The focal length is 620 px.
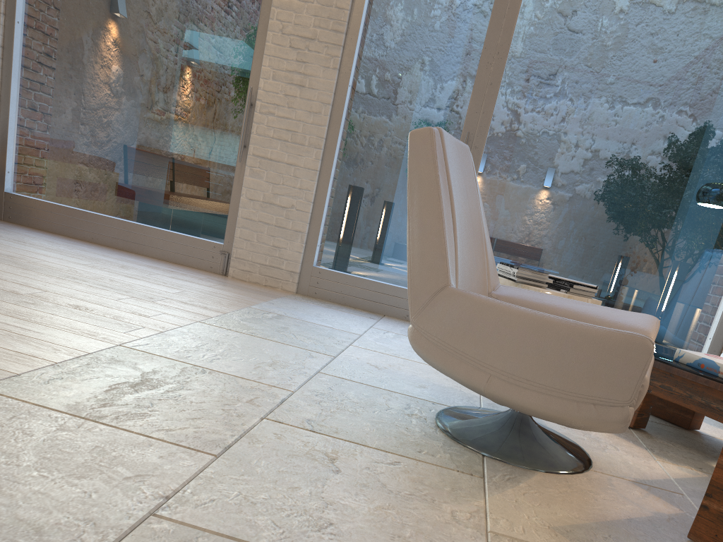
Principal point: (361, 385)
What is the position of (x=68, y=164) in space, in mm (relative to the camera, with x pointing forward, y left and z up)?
(4774, 2270, 1720)

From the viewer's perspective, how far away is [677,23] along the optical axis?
3.87 meters

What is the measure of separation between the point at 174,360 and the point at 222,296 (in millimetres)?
1594

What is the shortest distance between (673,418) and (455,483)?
1.91 meters

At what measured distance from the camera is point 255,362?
8.25 ft

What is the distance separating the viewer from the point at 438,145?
6.64 ft

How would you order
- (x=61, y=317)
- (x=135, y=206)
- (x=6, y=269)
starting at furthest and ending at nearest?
(x=135, y=206)
(x=6, y=269)
(x=61, y=317)

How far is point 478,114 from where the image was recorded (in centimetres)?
413

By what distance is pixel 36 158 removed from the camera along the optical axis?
15.8 ft

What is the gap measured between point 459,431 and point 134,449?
110 cm

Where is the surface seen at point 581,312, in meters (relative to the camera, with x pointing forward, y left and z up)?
(2.43, -0.87, 0.29)

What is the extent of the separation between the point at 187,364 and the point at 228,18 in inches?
128

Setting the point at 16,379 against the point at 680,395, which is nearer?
the point at 16,379

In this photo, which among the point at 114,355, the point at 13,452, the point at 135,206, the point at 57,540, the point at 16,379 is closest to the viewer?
the point at 57,540

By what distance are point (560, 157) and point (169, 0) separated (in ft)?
9.74

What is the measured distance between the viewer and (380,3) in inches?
163

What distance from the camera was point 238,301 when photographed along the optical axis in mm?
3763

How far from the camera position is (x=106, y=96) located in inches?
181

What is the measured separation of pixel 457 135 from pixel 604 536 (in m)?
3.37

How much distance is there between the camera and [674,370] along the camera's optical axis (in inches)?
104

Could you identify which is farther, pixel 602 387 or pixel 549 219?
pixel 549 219

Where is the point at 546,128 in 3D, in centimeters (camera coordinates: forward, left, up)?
(413, -124, 173)

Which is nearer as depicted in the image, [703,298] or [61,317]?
[61,317]
